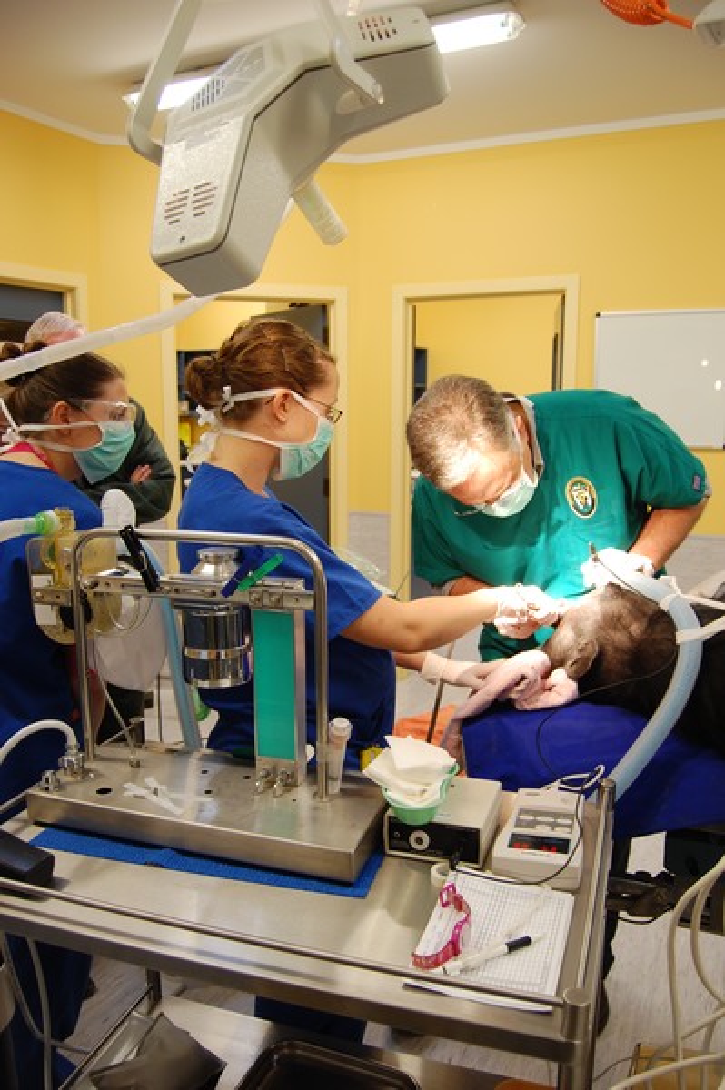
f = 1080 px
- How far is the anesthesia tube seen at (x=673, y=689) located from the notepad seen at (x=506, y=925)? Round it.
- ~0.6 m.
- Please work out how wide the notepad is. Round it.
- ~0.2 m.
- Please report the distance between the lens and the pen seen at (x=487, y=954). Round it.
- ~1.4 m.
